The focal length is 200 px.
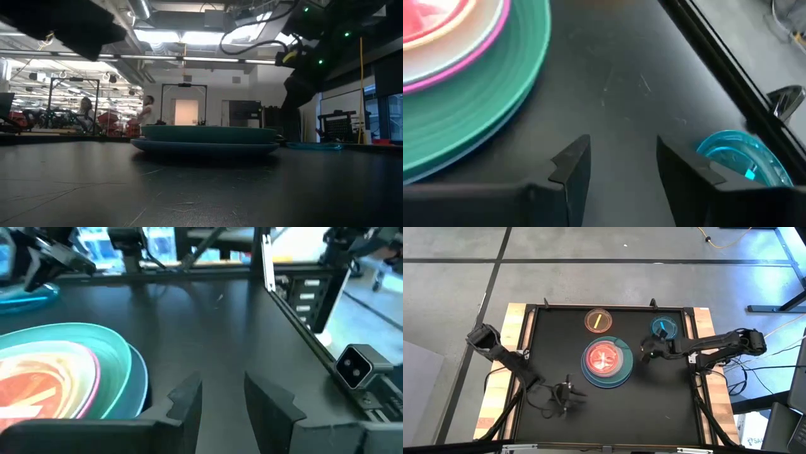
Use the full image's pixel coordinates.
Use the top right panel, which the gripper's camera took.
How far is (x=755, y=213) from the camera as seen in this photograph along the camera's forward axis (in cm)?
4.5

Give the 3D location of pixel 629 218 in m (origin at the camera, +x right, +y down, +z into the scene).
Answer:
(0.024, 0.097, 0.186)

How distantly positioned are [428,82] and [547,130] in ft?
0.297

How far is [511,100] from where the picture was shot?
146 mm

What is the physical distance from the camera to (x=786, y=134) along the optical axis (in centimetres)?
28.1

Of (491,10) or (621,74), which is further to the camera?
(621,74)

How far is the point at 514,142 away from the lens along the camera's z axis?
0.174 meters

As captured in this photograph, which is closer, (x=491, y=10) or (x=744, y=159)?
(x=491, y=10)

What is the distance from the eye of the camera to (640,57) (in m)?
0.254

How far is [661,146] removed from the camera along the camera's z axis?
96 millimetres

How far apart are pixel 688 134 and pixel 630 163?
0.087 meters

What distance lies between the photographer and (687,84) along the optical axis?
0.268 m

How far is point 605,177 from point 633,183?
0.030 m

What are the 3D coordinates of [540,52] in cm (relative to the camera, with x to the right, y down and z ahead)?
(-5.1, -4.9, 16.7)

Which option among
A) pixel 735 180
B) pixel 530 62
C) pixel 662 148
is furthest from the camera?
pixel 530 62

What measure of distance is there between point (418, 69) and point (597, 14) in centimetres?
19.0

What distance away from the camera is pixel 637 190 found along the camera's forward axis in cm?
19.8
